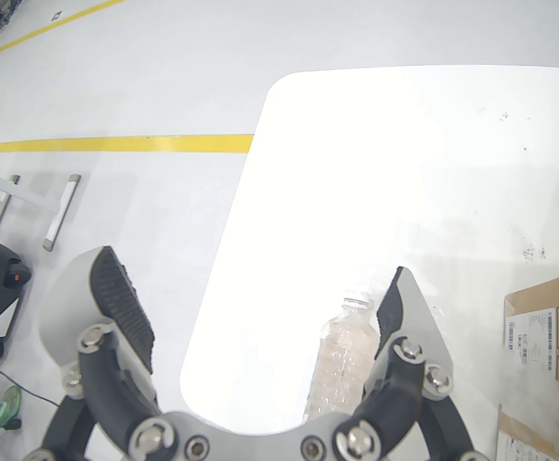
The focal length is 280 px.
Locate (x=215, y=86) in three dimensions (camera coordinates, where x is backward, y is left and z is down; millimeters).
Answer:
(-1486, 337, -765)

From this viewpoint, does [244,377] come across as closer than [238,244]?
Yes

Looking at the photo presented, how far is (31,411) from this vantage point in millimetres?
1114

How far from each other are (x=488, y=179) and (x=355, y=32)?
1.301 metres

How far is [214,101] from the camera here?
1446 millimetres

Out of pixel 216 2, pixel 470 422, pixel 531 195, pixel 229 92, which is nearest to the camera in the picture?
pixel 470 422

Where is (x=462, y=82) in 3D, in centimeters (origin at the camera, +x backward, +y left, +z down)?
(-42.0, -26.5, -21.5)

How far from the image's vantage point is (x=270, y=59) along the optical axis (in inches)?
56.63

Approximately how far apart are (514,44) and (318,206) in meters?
1.309

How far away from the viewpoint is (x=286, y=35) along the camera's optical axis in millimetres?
1463

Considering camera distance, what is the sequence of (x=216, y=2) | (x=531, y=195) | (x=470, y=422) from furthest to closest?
(x=216, y=2) → (x=531, y=195) → (x=470, y=422)

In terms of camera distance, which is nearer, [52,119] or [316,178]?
[316,178]

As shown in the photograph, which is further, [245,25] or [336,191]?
[245,25]

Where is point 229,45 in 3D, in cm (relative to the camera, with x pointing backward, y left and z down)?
(-156.8, 28.0, -102.8)

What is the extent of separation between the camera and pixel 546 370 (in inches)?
8.62

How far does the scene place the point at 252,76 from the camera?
143.1 centimetres

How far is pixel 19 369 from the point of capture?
1209 millimetres

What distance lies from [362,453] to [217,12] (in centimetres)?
219.7

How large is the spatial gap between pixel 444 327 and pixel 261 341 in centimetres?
22.8

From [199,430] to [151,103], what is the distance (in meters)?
1.874

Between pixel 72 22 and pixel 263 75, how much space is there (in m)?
2.298

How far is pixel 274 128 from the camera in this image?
19.23 inches

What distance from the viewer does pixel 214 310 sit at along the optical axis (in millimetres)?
404
